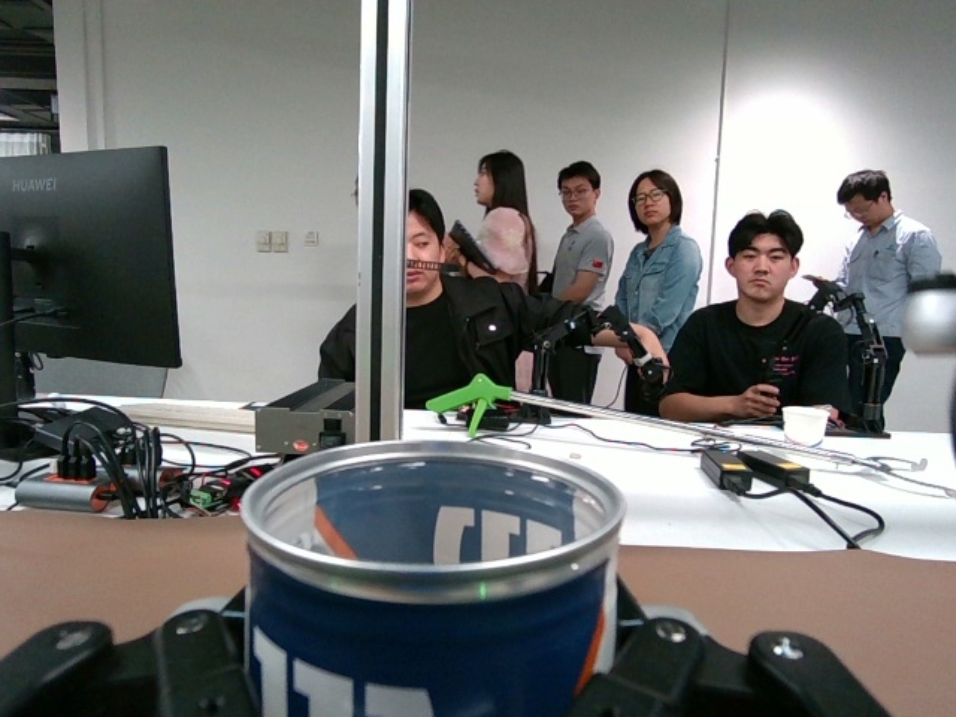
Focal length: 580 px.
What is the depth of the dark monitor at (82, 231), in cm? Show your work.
Physical span ≈ 30.3 cm
Edge pixels: (78, 153), (91, 358)
Span in pixels = √((91 - 78)² + (358 - 153)²) = 205 px
Distance from the camera = focal length × physical span / span in pixels = 580 × 30.3 / 205 = 85.7 cm
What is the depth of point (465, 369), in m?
1.650
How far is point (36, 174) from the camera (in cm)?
86.7
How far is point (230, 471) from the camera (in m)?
0.784
